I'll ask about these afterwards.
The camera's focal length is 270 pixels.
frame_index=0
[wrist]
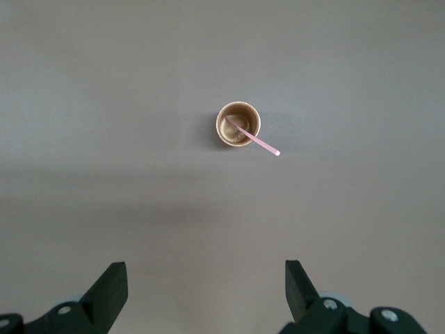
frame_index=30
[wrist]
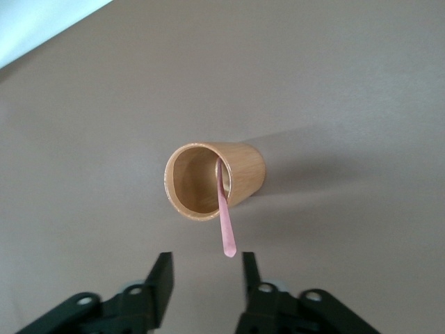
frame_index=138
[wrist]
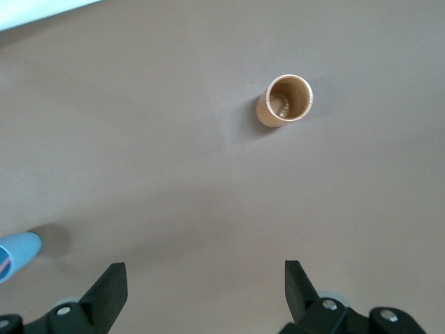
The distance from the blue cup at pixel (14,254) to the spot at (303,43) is 725 mm.
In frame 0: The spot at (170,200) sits 629 mm from the camera.
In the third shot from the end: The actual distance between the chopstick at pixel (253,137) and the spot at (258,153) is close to 143 mm.
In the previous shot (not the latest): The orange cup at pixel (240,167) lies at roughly 292 mm from the camera.
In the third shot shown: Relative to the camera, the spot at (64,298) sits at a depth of 612 mm.
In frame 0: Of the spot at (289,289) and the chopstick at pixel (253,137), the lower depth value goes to the spot at (289,289).
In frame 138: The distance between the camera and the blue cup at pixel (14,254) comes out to 507 mm.
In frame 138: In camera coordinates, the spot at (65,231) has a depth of 601 mm.
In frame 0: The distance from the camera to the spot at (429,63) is 602 mm.
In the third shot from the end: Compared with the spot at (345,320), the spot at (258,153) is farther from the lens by 523 mm.
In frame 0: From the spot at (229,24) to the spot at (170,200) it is 419 mm.
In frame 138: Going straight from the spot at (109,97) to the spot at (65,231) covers 315 mm.
